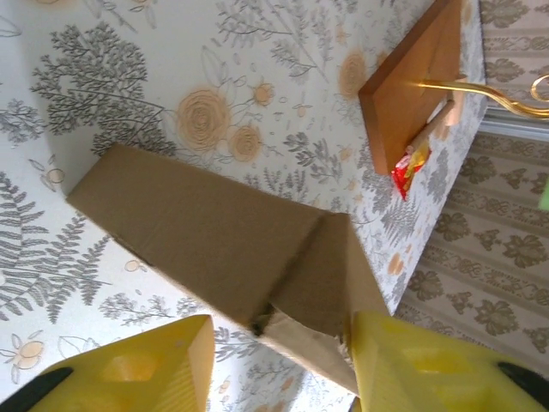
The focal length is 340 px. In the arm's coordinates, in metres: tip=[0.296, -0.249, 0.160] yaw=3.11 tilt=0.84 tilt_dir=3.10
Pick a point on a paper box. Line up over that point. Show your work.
Paper box: at (279, 263)
Where the gripper would land: (283, 328)
Error right in the picture ≈ 0.007 m
Error up in the picture ≈ 0.014 m
Picture right, in the arm's axes = (cos(yaw), sin(yaw)) = (cos(3.11), sin(3.11)) = (-1.000, 0.032)
Picture up, in the arm's axes = (-sin(yaw), cos(yaw)) = (-0.032, -1.000)
Move = error right × picture right + error up × picture up = 0.007 × (-1.000, 0.032) + 0.014 × (-0.032, -1.000) = (-0.007, -0.014) m
Target = tip + move = (0.296, -0.249) + (-0.007, -0.014) = (0.289, -0.263) m
Length of the move = √((-0.007)² + (-0.014)²) = 0.016 m
Lined up to begin with (within 0.02 m)? 0.016 < 0.02, so yes
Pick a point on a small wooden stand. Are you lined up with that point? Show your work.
Small wooden stand: at (397, 106)
Where the gripper would land: (283, 328)
Error right in the picture ≈ 0.322 m
Error up in the picture ≈ 0.005 m
Picture right, in the arm's axes = (cos(yaw), sin(yaw)) = (cos(3.11), sin(3.11)) = (-1.000, 0.032)
Picture up, in the arm's axes = (-sin(yaw), cos(yaw)) = (-0.032, -1.000)
Move = error right × picture right + error up × picture up = 0.322 × (-1.000, 0.032) + 0.005 × (-0.032, -1.000) = (-0.322, 0.005) m
Target = tip + move = (0.296, -0.249) + (-0.322, 0.005) = (-0.026, -0.244) m
Length of the move = √((-0.322)² + 0.005²) = 0.322 m
Lined up (within 0.02 m)? 0.322 ≥ 0.02, so no
